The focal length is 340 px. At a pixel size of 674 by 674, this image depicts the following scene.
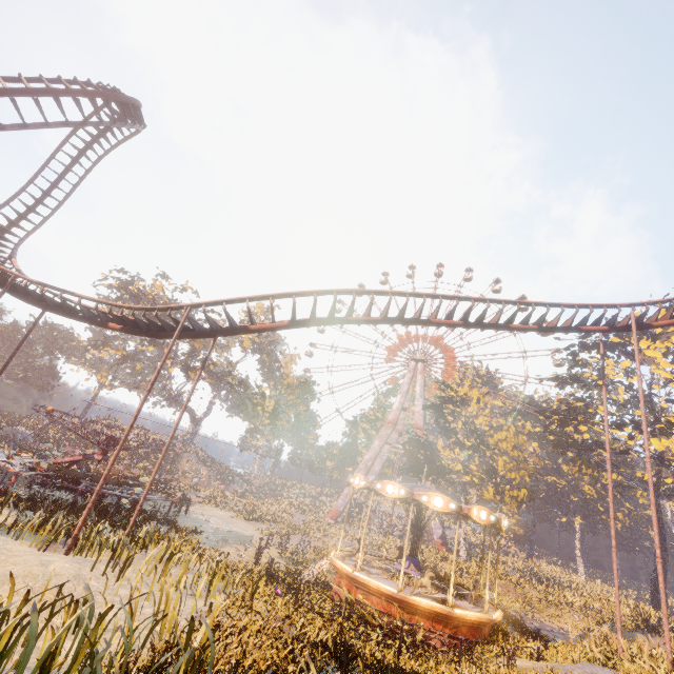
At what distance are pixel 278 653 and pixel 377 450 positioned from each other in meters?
45.0

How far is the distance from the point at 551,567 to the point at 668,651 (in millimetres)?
61678

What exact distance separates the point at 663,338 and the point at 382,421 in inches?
1681

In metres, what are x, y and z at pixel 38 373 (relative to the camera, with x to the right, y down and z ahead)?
(-57.09, 6.95, 64.44)

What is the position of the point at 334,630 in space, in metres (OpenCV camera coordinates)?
(-0.10, 10.99, 12.63)

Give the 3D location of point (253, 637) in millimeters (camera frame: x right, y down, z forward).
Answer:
(-1813, 6510, 7297)

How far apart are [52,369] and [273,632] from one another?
80.9 m

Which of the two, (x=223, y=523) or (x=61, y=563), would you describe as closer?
(x=61, y=563)

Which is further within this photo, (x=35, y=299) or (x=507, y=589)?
(x=507, y=589)

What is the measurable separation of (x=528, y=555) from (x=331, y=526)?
4316 centimetres

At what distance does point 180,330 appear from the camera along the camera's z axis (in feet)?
46.2

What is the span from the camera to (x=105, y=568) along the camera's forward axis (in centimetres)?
907

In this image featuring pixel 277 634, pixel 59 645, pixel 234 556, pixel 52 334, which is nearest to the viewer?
pixel 59 645

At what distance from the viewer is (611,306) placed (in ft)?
61.5

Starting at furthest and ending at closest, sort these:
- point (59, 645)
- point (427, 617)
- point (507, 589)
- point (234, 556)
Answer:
1. point (507, 589)
2. point (234, 556)
3. point (427, 617)
4. point (59, 645)

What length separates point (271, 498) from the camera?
5309cm

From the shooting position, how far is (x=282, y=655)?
7.46m

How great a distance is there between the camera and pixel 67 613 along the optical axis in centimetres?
680

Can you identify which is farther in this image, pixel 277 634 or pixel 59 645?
pixel 277 634

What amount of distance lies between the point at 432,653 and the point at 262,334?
59830mm

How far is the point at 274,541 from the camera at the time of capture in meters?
22.9

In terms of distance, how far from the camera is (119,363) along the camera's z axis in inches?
1948

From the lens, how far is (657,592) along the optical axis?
3048 centimetres
